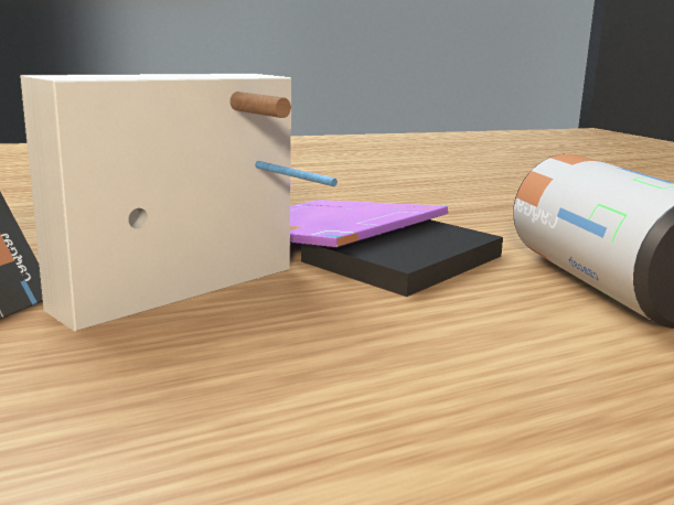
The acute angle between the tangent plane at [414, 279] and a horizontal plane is 89 degrees.
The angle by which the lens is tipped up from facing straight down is 72 degrees.
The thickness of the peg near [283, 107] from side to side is 0.9 centimeters.
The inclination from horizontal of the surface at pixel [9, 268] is 59 degrees.
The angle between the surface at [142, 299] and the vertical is 0 degrees.
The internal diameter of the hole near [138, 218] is 1.0 centimeters.
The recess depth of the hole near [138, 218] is 0.8 centimeters.
